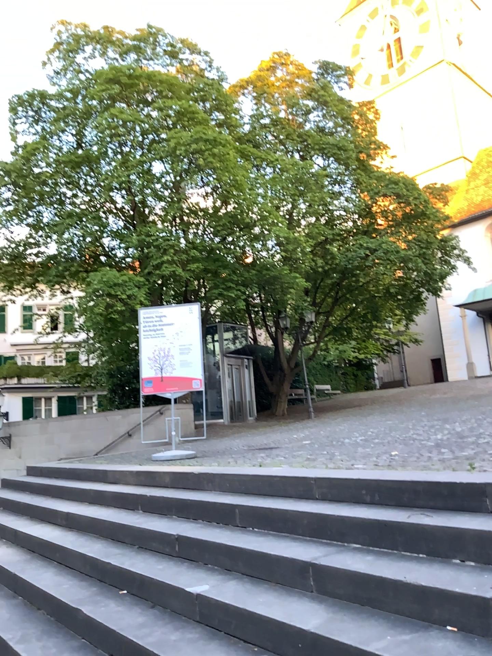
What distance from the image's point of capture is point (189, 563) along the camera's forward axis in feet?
10.9

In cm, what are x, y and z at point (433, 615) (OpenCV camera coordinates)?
(73, 114, 211)

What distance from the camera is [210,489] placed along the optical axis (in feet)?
14.1

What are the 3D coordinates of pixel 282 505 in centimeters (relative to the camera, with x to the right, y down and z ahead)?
(23, 114, 336)

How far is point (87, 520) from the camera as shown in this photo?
4672 mm

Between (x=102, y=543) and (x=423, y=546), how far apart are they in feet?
8.51

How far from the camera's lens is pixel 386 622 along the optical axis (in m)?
2.14

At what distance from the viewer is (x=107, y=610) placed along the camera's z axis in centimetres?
309

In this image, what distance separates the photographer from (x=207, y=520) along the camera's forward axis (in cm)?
392

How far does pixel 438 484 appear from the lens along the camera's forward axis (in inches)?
110

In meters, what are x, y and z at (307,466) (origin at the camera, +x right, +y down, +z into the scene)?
(0.46, 1.06, 3.96)

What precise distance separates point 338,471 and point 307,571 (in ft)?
3.07

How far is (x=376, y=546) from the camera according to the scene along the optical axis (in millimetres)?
2723

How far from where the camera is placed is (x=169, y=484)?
15.8 ft
